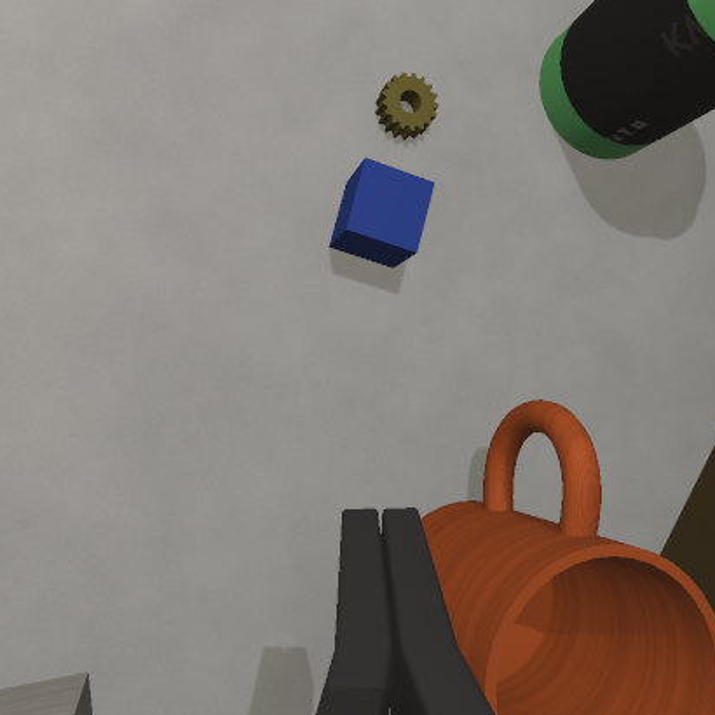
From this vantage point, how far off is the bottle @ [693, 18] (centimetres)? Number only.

19.7

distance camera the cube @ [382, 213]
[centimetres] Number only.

22.1

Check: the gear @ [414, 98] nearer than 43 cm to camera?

yes

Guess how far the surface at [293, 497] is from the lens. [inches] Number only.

9.1

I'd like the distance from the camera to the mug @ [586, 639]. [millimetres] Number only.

227

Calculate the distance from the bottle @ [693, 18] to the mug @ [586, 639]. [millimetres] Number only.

196

